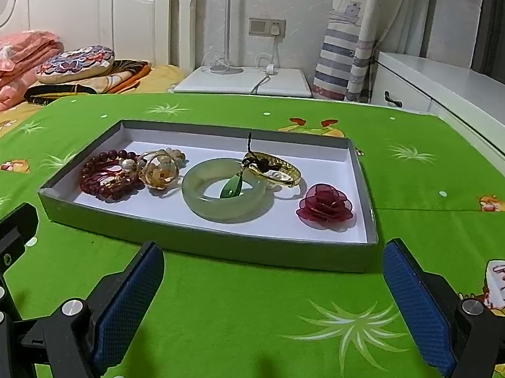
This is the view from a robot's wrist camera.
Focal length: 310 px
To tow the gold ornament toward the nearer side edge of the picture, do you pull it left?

yes

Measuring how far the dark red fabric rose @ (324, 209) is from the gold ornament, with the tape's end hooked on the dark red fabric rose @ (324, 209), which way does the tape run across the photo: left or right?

left

